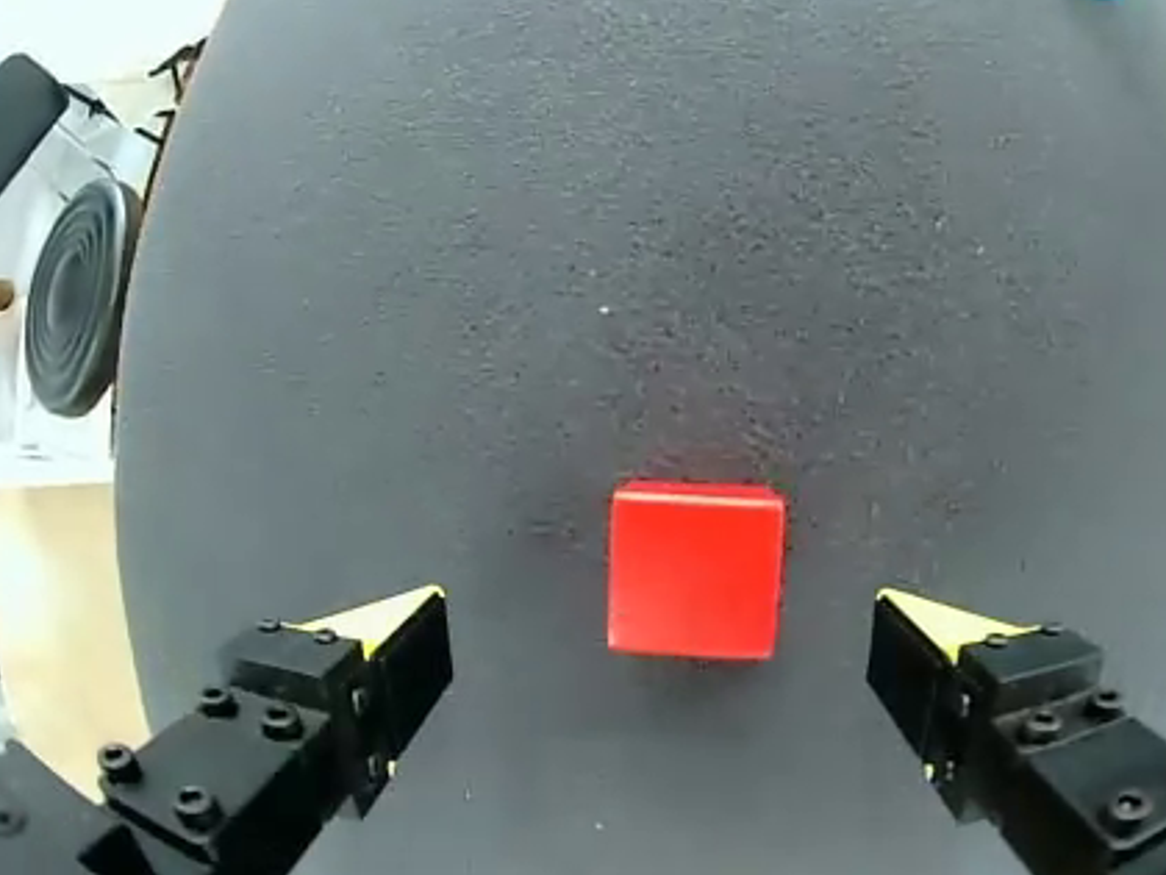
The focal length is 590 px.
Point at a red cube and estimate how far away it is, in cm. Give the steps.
Position in the image: (692, 570)
Edges: (610, 568), (785, 575)
Size in the image = sqrt((785 - 610)^2 + (575 - 568)^2) = 175 px
True size: about 3.2 cm
Depth = focal length * true size / size in the image = 590 * 3.2 / 175 = 10.8 cm
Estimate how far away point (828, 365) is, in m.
0.133
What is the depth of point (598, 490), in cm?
13.5
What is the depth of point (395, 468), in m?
0.140
